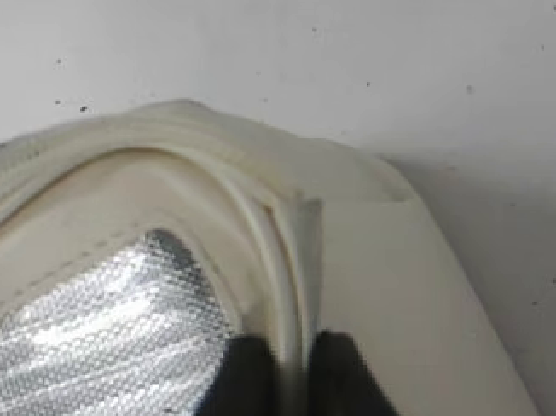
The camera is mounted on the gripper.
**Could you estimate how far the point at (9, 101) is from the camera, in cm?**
30.1

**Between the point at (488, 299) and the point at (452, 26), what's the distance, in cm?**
7.9

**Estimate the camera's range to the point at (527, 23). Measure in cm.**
23.2

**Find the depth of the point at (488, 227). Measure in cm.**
23.6

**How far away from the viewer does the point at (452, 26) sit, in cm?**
24.0

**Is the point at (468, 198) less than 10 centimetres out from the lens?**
no

